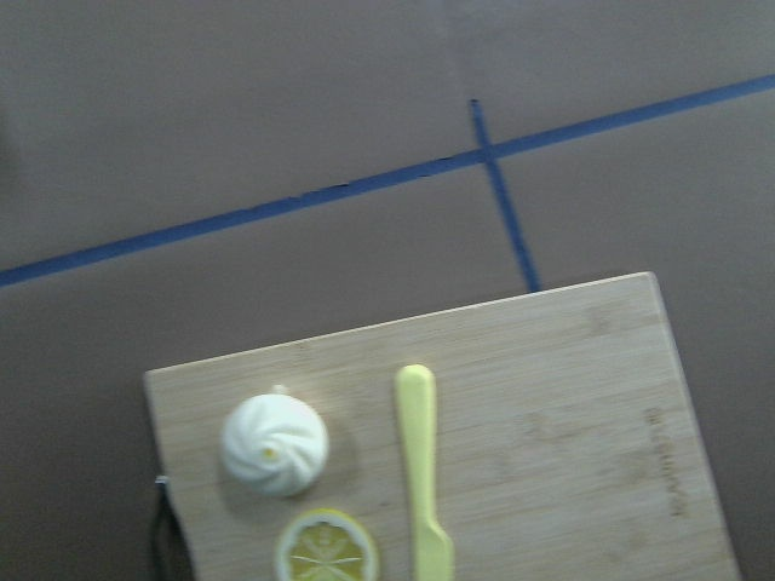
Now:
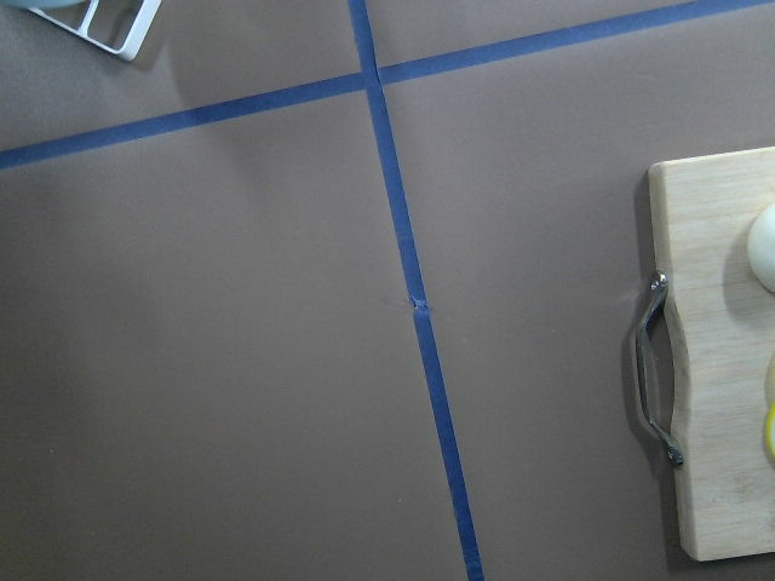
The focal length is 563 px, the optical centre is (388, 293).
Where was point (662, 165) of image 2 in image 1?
[148, 374]
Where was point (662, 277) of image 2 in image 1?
[160, 480]
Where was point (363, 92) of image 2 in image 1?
out of view
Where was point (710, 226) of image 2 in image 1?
[198, 428]
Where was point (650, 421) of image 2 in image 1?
out of view
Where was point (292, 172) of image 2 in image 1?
out of view
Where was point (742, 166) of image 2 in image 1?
[221, 369]
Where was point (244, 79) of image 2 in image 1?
out of view
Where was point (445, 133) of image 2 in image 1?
out of view
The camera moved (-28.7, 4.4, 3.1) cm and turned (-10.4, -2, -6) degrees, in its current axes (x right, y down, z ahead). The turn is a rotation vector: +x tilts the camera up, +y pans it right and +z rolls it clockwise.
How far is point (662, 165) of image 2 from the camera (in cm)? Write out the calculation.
In image 1: (148, 374)
Lens distortion: small
With the camera's turn undone = (148, 374) rotated by (10.4, 2, 6) degrees = (170, 247)
Shift in x = 170 - 662 = -492 px
Pixels from centre = 170 - 388 = -218 px
Depth = (focal length * move right - pixels from centre * move ahead) / shift = (563 * (-28.7) - (-218) * 3.1) / (-492) = (-16158.1 - (-675.8)) / (-492) = -15482.3 / (-492) = 31.5 cm
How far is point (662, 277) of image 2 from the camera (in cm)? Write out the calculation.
In image 1: (160, 480)
Lens distortion: small
With the camera's turn undone = (160, 480) rotated by (10.4, 2, 6) degrees = (179, 348)
Shift in x = 179 - 662 = -483 px
Pixels from centre = 179 - 388 = -209 px
Depth = (focal length * move right - pixels from centre * move ahead) / shift = (563 * (-28.7) - (-209) * 3.1) / (-483) = (-16158.1 - (-647.9)) / (-483) = -15510.2 / (-483) = 32.1 cm
